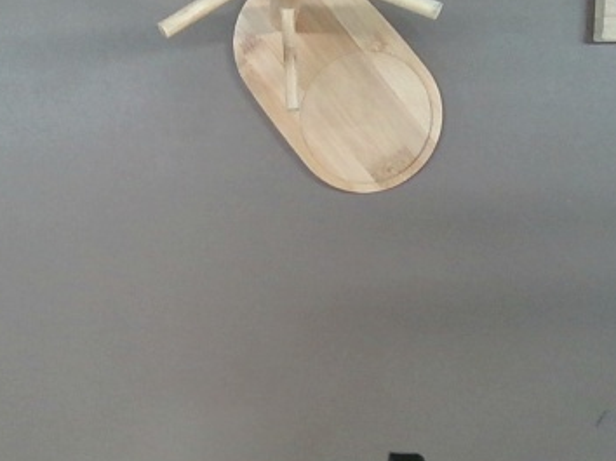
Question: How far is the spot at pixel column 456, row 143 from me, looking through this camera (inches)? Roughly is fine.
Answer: roughly 25 inches

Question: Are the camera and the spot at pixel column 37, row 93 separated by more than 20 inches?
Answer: yes

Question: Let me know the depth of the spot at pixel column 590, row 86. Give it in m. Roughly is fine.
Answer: roughly 0.65 metres

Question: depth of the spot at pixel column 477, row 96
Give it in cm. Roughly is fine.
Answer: roughly 64 centimetres

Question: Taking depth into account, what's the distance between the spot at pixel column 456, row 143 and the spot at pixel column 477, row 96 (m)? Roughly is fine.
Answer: roughly 0.05 metres

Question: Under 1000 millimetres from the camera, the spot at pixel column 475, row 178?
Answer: yes

